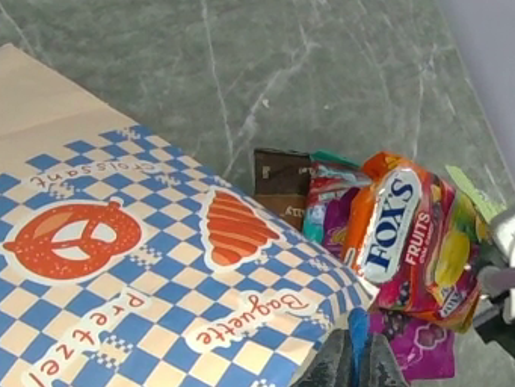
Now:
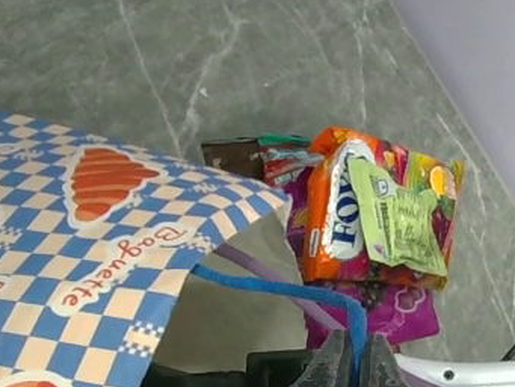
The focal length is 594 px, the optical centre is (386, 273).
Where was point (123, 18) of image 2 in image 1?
[204, 22]
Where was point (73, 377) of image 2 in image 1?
moved
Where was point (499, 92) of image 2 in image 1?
out of view
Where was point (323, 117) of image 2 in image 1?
[376, 147]
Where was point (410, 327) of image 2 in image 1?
[425, 364]
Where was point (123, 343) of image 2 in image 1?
moved
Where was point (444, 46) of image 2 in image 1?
[503, 102]
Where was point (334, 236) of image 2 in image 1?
[369, 258]
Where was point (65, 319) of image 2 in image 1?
moved
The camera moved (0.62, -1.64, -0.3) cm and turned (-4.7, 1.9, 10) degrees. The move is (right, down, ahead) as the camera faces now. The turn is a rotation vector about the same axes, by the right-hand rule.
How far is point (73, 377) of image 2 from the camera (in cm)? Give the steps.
Same point in image 1: it moved, so can't triangulate
Depth by eye ≈ 19.3 cm
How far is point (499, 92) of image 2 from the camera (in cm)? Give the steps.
Same point in image 1: out of view, so can't triangulate
Depth by eye ≈ 83.6 cm
